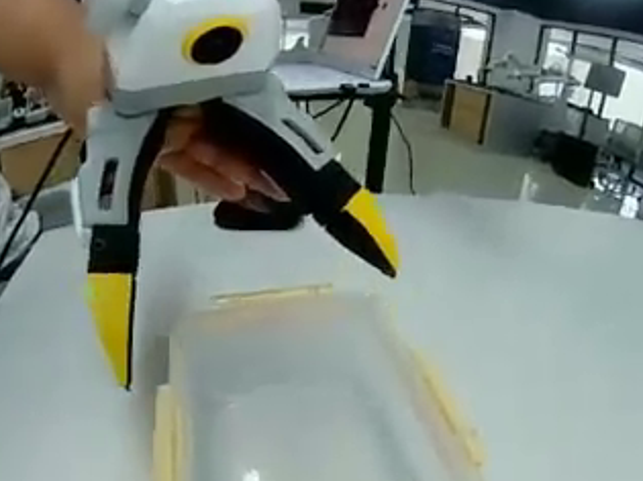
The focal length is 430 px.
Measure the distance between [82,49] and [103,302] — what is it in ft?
0.479

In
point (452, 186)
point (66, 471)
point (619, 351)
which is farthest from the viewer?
point (452, 186)

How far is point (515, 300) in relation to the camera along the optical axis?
0.374 m

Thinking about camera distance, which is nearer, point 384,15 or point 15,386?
point 15,386

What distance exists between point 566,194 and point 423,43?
10.383 feet

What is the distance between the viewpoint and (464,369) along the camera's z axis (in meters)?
0.283

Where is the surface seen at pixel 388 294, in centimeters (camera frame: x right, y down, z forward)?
(5.8, 4.6, 36.5)

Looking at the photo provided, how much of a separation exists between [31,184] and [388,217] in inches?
59.28

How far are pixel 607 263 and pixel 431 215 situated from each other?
0.807 feet

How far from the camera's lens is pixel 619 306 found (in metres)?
0.386

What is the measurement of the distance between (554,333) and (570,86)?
549.3 cm

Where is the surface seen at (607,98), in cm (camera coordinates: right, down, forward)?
(346.1, -207.7, 440.9)

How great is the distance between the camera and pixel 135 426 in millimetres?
225

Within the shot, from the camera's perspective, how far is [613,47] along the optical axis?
432.7 cm

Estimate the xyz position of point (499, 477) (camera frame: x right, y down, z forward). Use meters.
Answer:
(0.102, 0.129, 0.200)

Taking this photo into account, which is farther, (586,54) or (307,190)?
(586,54)

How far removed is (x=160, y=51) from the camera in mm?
167

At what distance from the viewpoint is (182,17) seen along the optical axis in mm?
160

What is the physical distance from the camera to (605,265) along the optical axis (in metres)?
0.473

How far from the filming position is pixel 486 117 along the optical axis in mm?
4471

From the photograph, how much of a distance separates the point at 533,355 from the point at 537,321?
0.053 metres

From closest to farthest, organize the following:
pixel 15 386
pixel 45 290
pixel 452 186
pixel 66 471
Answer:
pixel 66 471 → pixel 15 386 → pixel 45 290 → pixel 452 186
